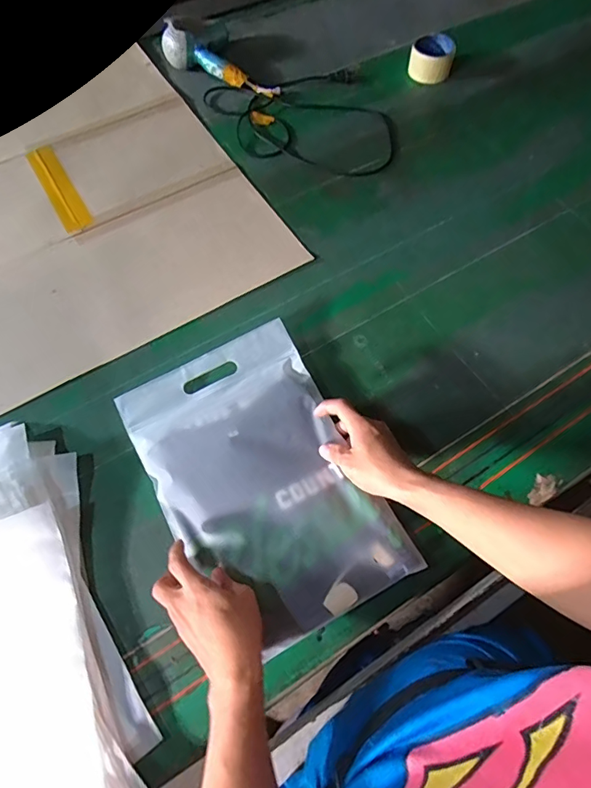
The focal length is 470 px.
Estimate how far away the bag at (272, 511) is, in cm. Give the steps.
Opposite edges: (185, 363), (338, 618)
Physical size ≈ 36.3 cm
Apparent size = √((338 - 185)² + (618 - 363)²) = 297 px
Depth = focal length × physical size / apparent size = 470 × 36.3 / 297 = 57.4 cm
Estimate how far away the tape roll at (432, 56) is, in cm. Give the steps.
Opposite edges: (431, 34), (431, 85)
Physical size ≈ 10.3 cm
Apparent size = 85 - 34 = 51 px
Depth = focal length × physical size / apparent size = 470 × 10.3 / 51 = 94.9 cm
